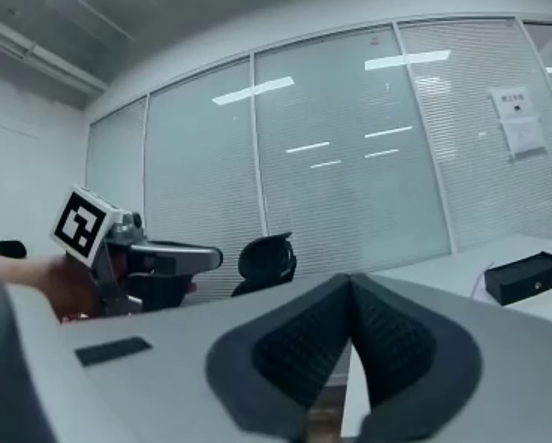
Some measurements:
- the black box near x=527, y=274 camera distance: 16.9 in
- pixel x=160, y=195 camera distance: 72.5 in
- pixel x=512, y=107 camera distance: 31.4 in
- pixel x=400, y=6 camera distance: 39.9 in
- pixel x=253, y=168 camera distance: 59.1 in
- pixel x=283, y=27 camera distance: 54.5 in
